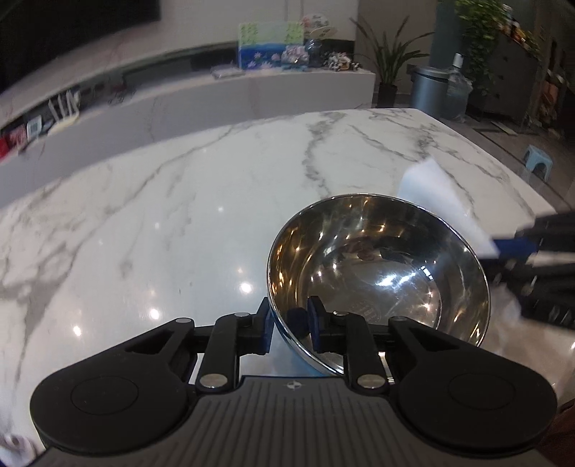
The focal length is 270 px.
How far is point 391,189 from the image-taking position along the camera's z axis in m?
0.316

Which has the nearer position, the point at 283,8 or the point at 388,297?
the point at 388,297

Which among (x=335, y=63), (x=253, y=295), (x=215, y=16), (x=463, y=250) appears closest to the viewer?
(x=463, y=250)

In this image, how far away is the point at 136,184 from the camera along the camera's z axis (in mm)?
320

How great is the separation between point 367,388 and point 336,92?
5.346ft

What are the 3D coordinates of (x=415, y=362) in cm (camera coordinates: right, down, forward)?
(3.5, 3.5, 6.5)

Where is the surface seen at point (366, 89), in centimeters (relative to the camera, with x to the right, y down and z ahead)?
(45.8, -93.4, 143.8)

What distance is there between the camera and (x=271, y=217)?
0.273m

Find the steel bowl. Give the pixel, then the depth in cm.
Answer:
(381, 273), 17.9 cm

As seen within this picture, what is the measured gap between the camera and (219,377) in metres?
0.061

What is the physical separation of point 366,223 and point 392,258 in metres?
0.032

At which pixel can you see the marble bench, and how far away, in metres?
[172, 200], 0.293 metres

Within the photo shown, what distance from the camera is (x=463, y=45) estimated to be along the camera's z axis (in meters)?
1.543

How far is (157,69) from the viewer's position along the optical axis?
1.165 meters

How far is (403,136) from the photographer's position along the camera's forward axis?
439mm

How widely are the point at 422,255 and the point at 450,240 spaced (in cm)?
2.3

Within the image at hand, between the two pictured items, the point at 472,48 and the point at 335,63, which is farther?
the point at 472,48

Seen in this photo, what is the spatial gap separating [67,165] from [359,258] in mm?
1564

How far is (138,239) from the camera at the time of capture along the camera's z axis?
24.9 cm
